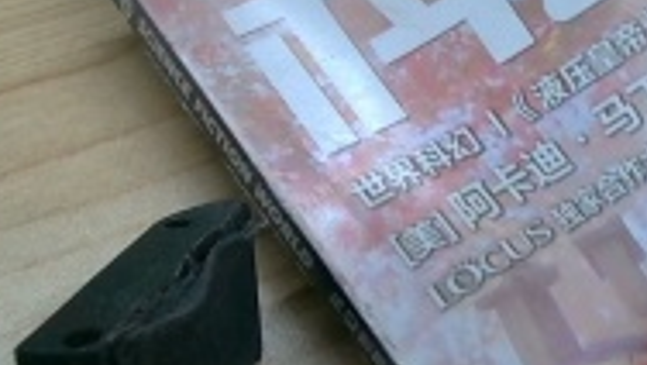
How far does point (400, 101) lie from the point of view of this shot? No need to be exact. About 4 inches
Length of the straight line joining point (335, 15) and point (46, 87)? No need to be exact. About 2 inches
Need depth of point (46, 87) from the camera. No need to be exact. About 5 inches
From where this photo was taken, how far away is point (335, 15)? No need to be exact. About 4 inches
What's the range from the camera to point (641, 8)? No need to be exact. About 4 inches
